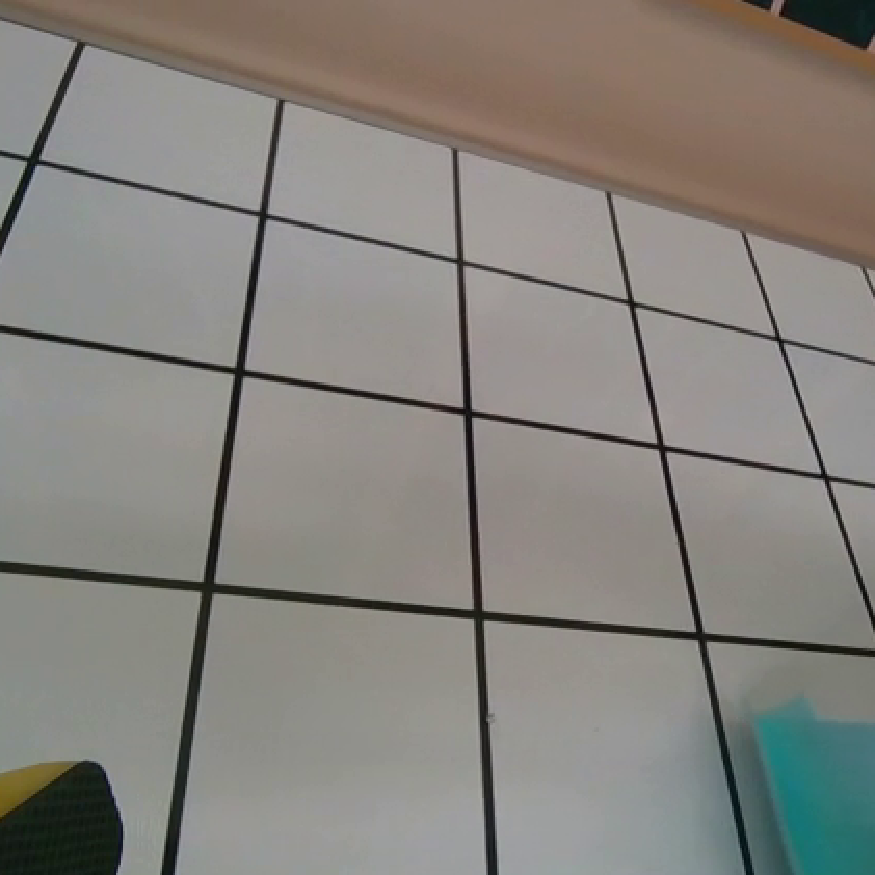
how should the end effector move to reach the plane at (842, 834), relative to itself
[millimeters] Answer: Right 130 millimetres / down 184 millimetres / forward 159 millimetres
